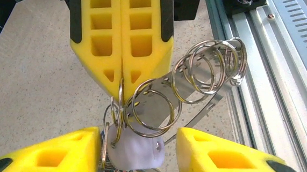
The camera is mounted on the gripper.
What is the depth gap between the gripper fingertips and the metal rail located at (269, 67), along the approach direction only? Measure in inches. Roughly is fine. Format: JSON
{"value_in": 8}
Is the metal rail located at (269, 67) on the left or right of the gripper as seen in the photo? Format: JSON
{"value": "right"}
